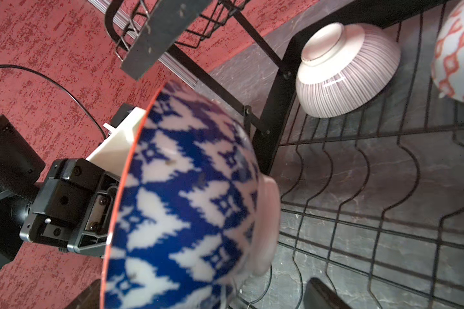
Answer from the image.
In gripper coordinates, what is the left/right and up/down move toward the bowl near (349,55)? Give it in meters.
Go 0.163 meters to the right and 0.083 meters up.

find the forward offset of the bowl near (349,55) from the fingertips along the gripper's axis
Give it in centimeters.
The bowl near (349,55) is 19.9 centimeters ahead.

